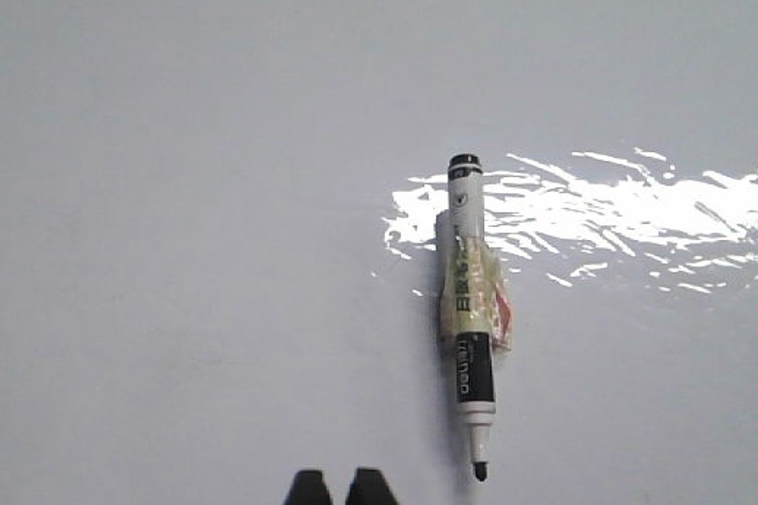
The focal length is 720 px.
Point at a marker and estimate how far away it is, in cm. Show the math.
Pixel: (466, 199)
Edge pixels: (467, 154), (479, 478)
Size in pixels = √((479 − 467)² + (478 − 154)²) = 324 px
Real size ≈ 13.4 cm
Distance = focal length × real size ÷ size in pixels = 720 × 13.4 ÷ 324 = 29.8 cm
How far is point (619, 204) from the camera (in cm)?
33.4
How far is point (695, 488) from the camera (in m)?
0.290
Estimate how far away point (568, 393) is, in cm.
30.2
